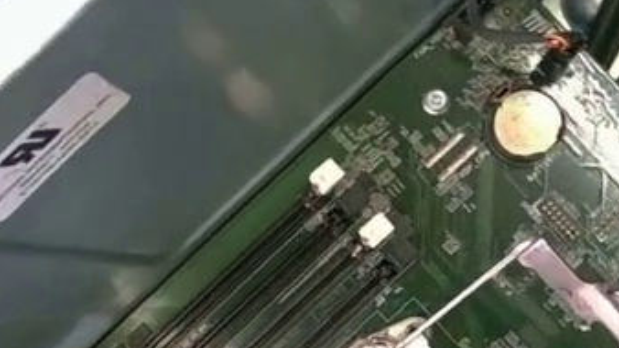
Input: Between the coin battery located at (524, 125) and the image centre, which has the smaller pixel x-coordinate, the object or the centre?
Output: the centre
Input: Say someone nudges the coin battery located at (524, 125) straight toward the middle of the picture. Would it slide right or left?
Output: left
